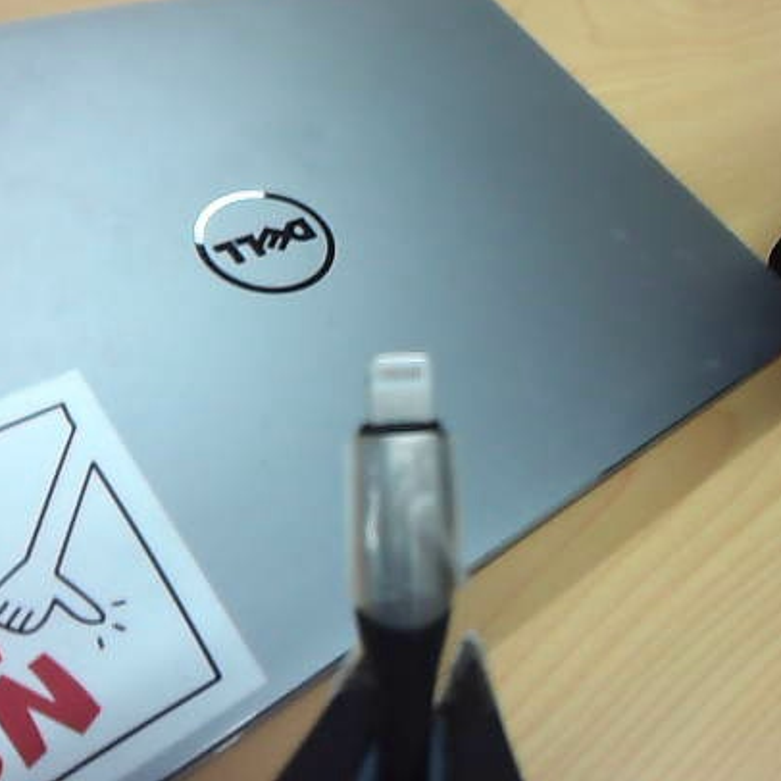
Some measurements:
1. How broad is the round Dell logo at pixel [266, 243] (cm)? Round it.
I'd estimate 4 centimeters.
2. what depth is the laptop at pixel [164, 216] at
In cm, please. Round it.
Maybe 25 centimeters.
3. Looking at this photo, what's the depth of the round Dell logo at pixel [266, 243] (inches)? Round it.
Estimated at 10 inches.
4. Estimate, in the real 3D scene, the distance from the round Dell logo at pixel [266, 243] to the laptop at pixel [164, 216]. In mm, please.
Around 29 millimeters, point to point.
